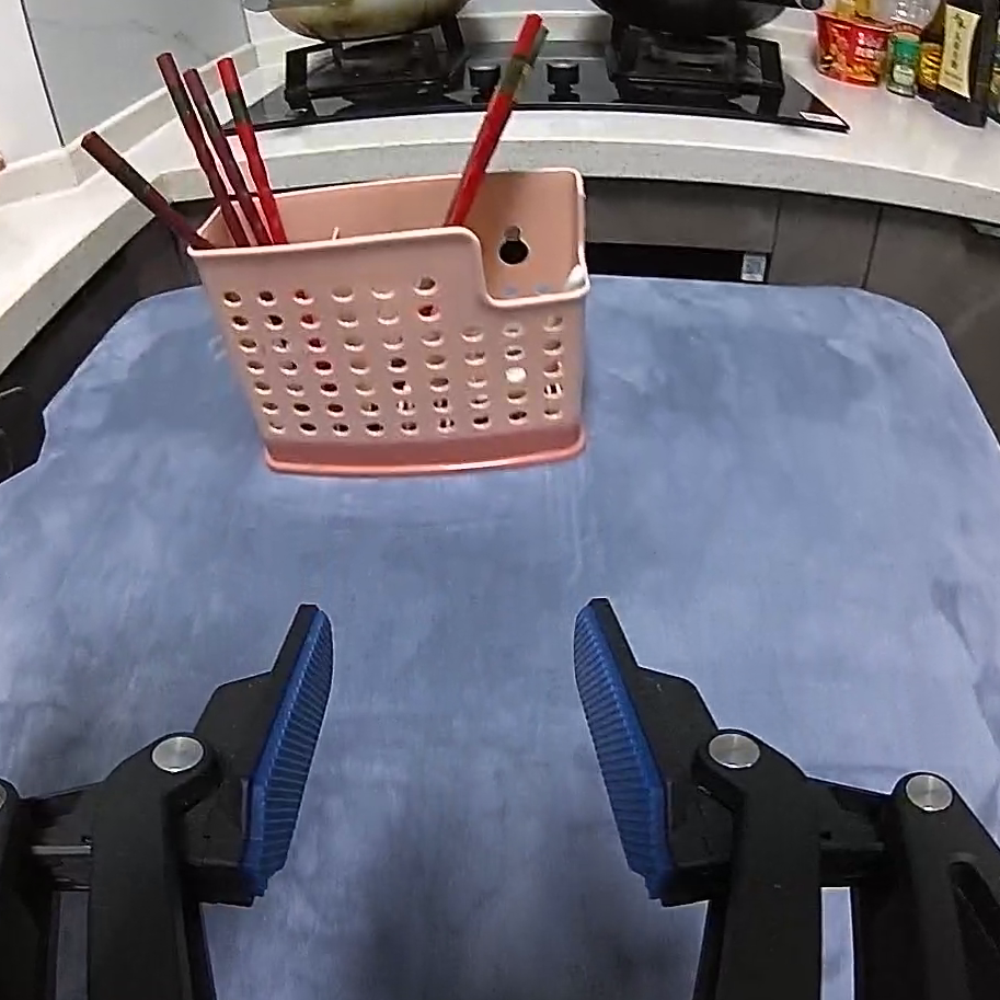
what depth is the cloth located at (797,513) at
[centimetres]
The camera is 33.0 centimetres from the cloth located at (797,513).
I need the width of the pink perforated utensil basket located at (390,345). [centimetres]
My estimate is 18.0 centimetres.
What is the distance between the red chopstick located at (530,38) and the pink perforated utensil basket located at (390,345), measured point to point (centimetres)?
Roughly 15.9 centimetres in a straight line.
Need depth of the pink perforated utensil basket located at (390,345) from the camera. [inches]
12.7 inches from the camera.
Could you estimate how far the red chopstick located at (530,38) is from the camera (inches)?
Its depth is about 10.1 inches.
